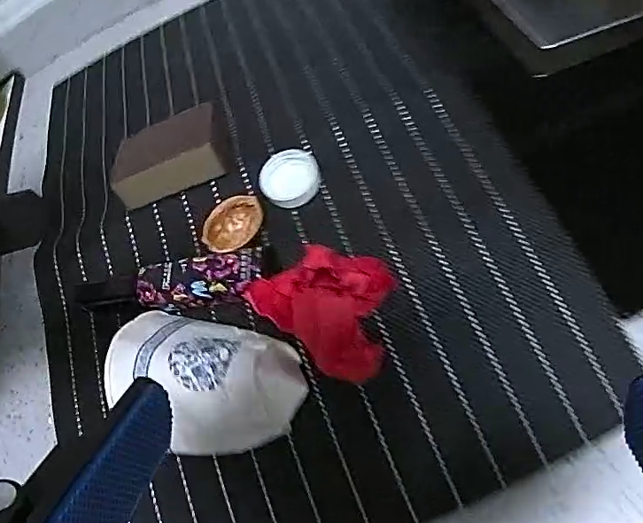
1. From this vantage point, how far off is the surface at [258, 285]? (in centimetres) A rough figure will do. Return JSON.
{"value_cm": 25}
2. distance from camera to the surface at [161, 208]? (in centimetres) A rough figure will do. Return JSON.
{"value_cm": 33}
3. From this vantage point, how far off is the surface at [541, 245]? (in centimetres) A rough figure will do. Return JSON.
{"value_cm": 25}
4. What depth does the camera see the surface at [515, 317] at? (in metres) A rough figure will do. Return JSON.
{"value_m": 0.24}
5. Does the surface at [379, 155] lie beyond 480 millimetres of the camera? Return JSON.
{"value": false}
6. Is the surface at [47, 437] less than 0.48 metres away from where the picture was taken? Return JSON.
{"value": true}
